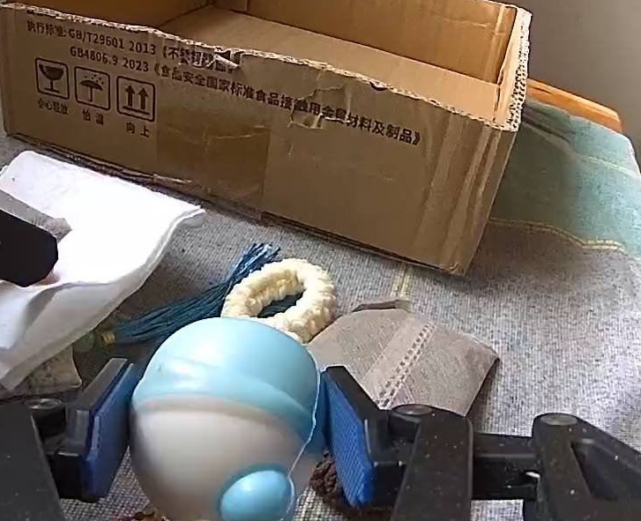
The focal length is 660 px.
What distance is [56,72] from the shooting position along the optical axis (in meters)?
0.286

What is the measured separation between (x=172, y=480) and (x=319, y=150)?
175 millimetres

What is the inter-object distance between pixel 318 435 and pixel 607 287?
0.218 metres

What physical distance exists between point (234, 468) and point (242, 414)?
1.1cm

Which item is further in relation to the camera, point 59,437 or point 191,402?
point 191,402

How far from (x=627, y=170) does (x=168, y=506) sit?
40.8 centimetres

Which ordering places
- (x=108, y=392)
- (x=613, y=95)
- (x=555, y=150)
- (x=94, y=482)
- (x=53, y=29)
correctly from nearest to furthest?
(x=94, y=482), (x=108, y=392), (x=53, y=29), (x=555, y=150), (x=613, y=95)

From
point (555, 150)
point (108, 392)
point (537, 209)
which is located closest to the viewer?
point (108, 392)

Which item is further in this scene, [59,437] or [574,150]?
[574,150]

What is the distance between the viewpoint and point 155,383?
13.1 centimetres

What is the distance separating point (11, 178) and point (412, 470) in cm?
23.1

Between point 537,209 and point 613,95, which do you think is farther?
point 613,95

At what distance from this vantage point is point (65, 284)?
8.44 inches

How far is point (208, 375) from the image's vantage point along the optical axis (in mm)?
129

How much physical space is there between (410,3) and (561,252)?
0.232 m

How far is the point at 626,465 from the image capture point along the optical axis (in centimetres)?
8.8

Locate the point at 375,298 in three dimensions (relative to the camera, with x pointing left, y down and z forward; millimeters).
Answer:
(-23, 16, 278)

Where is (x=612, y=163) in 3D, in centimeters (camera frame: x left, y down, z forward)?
(-20.9, -6.5, 43.1)

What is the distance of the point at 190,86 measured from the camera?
0.270 metres

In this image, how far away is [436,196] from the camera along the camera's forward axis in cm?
26.6

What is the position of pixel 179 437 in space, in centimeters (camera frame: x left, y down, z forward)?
(2.7, 3.5, 12.3)

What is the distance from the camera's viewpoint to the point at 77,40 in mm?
272

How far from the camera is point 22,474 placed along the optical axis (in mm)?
78
